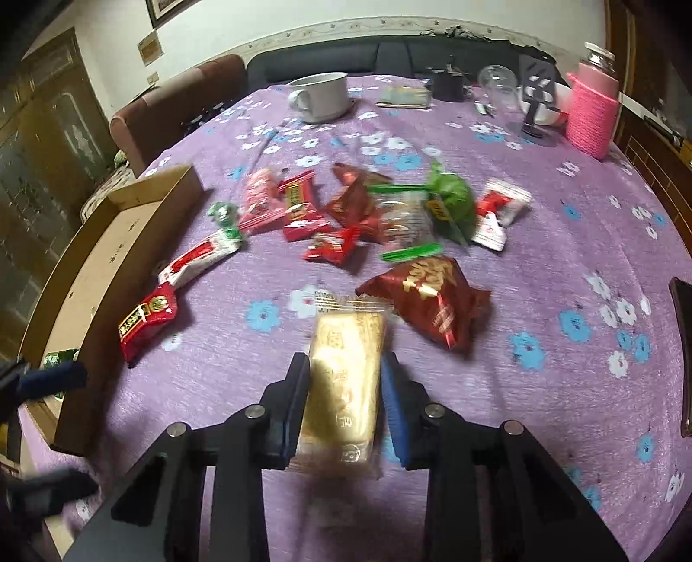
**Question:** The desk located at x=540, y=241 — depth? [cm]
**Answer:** 15.9 centimetres

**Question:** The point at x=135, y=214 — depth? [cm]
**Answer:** 26.4 centimetres

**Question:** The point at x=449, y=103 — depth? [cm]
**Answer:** 33.5 centimetres

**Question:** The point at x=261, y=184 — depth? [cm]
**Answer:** 20.5 centimetres

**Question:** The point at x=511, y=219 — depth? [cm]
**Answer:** 16.7 centimetres

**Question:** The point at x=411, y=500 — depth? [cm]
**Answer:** 8.9 centimetres

